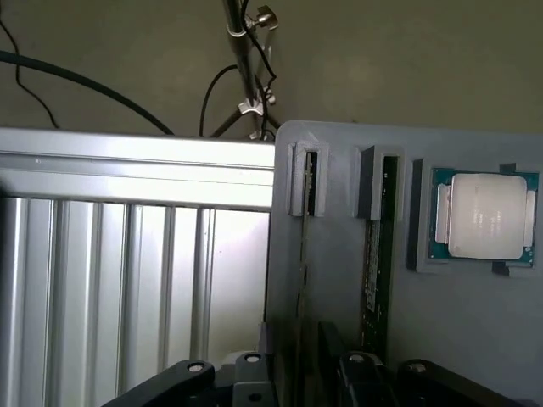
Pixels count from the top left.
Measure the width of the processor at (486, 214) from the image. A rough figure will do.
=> 5 cm
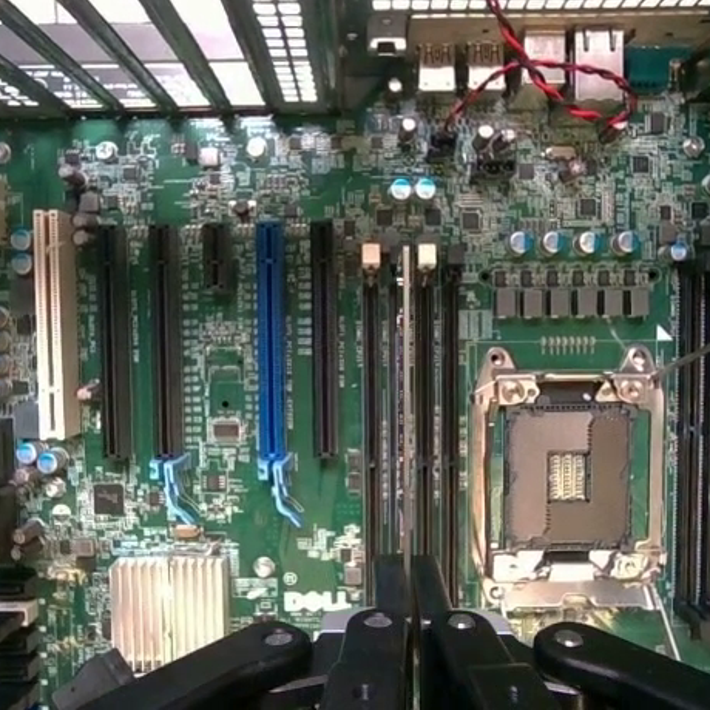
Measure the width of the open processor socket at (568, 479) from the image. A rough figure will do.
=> 8 cm
